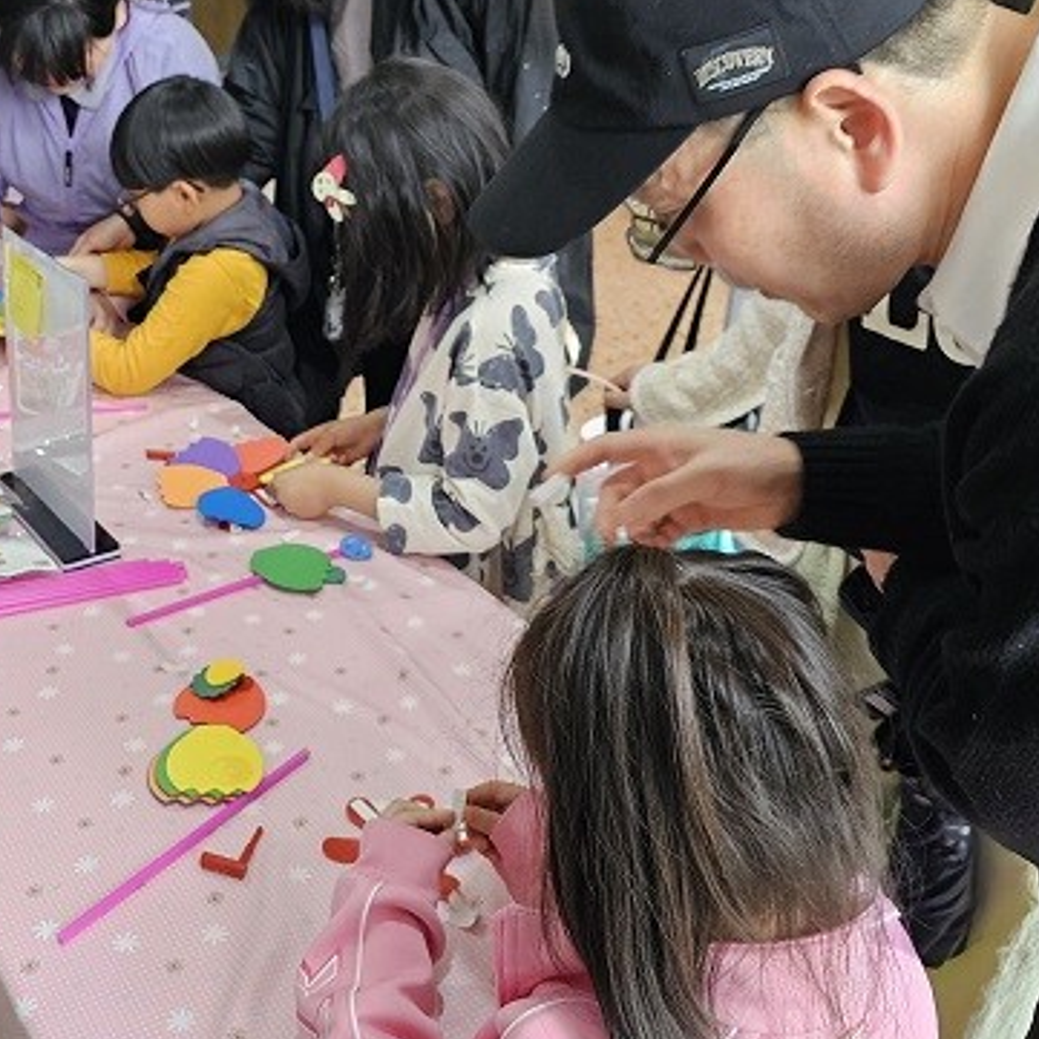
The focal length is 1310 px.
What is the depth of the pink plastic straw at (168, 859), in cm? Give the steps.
Endpoints: (57, 942), (308, 749)
True size ≈ 24.5 cm
Size in the image = √((308 − 57)² + (942 − 749)²) = 317 px
Depth = focal length × true size / size in the image = 1310 × 24.5 / 317 = 101.2 cm
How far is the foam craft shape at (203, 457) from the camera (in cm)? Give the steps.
Endpoints: (175, 452), (240, 471)
True size ≈ 8.3 cm
Size in the image = √((240 − 175)² + (471 − 452)²) = 68 px
Depth = focal length × true size / size in the image = 1310 × 8.3 / 68 = 159.9 cm
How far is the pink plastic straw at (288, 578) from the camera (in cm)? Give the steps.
Endpoints: (128, 619), (343, 579)
True size ≈ 22.2 cm
Size in the image = √((343 − 128)² + (619 − 579)²) = 219 px
Depth = focal length × true size / size in the image = 1310 × 22.2 / 219 = 132.8 cm
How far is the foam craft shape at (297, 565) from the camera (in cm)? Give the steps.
Endpoints: (249, 564), (345, 573)
True size ≈ 10.2 cm
Size in the image = √((345 − 249)² + (573 − 564)²) = 96 px
Depth = focal length × true size / size in the image = 1310 × 10.2 / 96 = 139.2 cm
